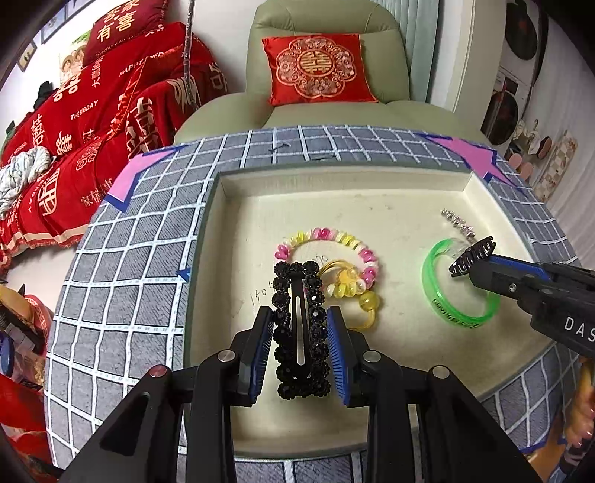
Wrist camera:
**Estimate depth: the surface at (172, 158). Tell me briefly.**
I'd estimate 11.4 inches.

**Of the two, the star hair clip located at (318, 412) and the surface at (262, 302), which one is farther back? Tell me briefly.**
I can't find the star hair clip in this picture.

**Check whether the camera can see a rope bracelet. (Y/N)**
N

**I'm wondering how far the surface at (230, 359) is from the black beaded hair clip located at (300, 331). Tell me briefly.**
Somewhere around 2.0 inches.

